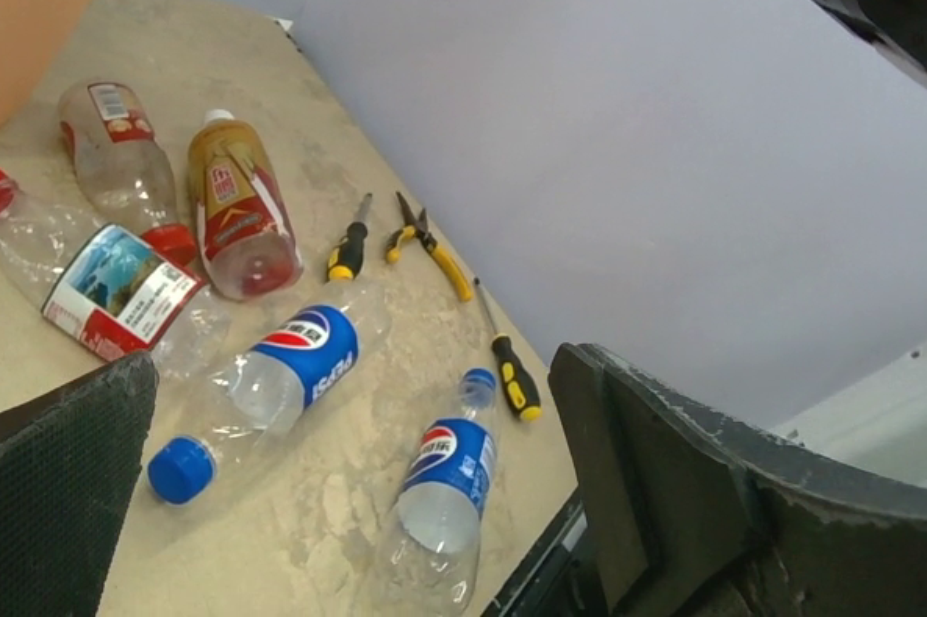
(1) the yellow-and-black screwdriver near (518, 383) or the cap near (183, 469) nearer to camera
Solution: The cap
(2) I'd like to know the width of the cap near (183, 469). Round it.
Solution: 3cm
(3) What is the distance between the cap near (183, 469) and the Pepsi bottle near (257, 394), measured point to point? Round it.
Solution: 6cm
(4) For a two-finger grasp, how wide is the Pepsi bottle near (257, 394)? Round it.
Solution: 5cm
